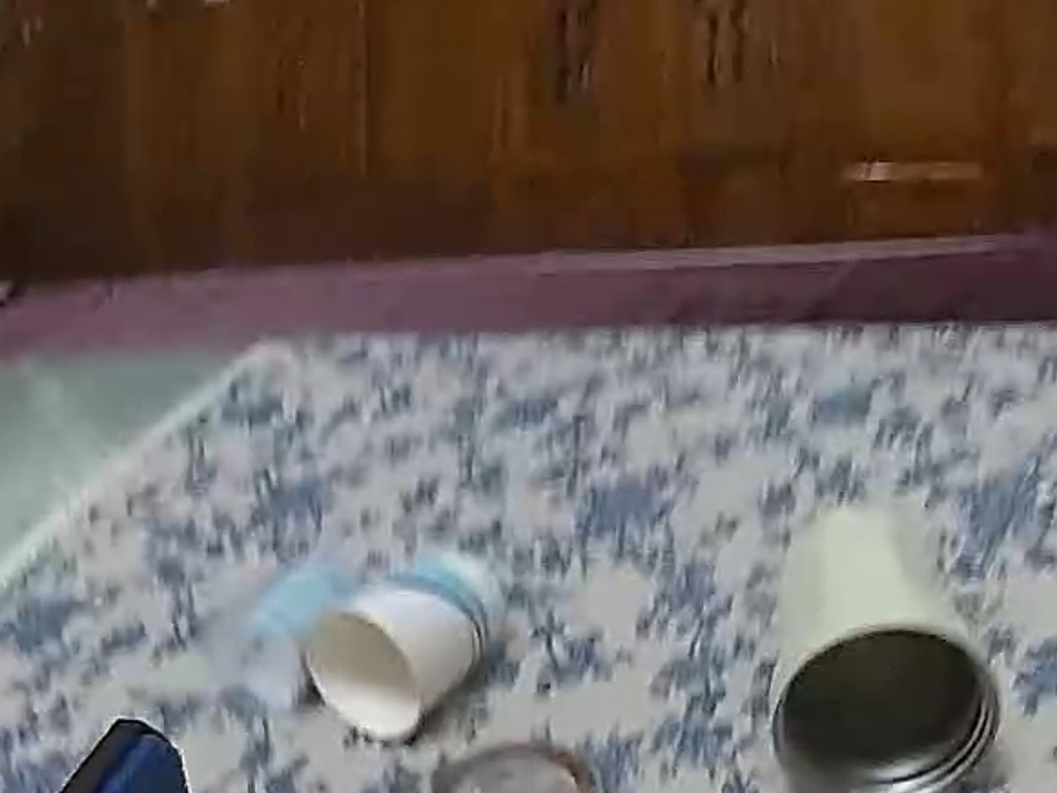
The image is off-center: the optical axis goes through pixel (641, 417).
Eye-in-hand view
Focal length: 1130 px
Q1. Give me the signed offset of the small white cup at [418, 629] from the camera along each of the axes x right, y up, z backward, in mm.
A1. (-101, -93, -499)

